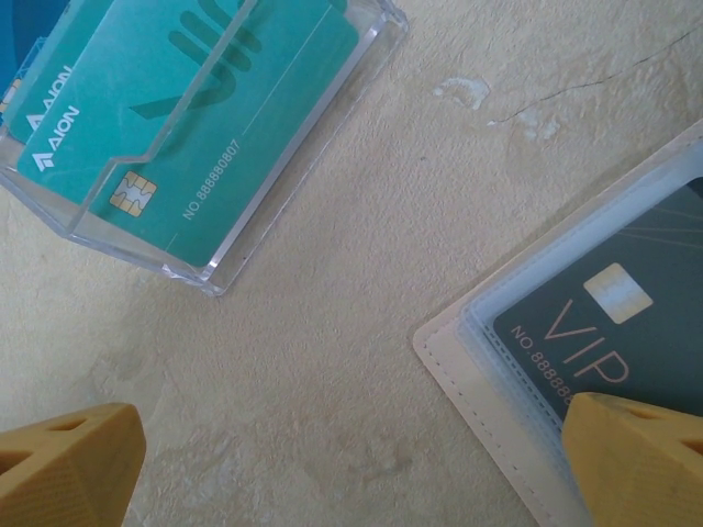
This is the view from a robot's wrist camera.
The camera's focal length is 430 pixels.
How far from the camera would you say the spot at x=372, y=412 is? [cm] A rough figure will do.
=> 12 cm
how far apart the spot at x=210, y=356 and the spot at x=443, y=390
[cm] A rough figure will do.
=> 7 cm
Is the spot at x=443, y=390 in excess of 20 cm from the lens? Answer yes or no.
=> no
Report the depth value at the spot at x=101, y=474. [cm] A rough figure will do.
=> 8 cm
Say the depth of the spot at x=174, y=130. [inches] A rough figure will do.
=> 5 in
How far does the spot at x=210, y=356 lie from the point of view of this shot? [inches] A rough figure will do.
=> 5 in
